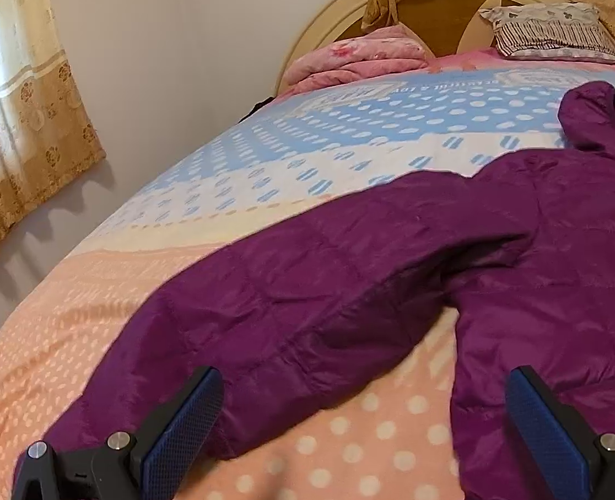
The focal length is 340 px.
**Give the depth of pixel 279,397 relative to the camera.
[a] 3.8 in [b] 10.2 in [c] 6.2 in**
[c]

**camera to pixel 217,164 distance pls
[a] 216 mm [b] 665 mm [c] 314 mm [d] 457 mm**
[b]

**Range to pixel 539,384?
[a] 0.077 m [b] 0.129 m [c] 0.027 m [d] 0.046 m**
[a]

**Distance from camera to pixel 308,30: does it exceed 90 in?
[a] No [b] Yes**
[a]

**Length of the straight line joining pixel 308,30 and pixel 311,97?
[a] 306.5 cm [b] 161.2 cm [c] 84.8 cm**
[c]

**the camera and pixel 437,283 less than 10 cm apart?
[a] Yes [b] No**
[b]

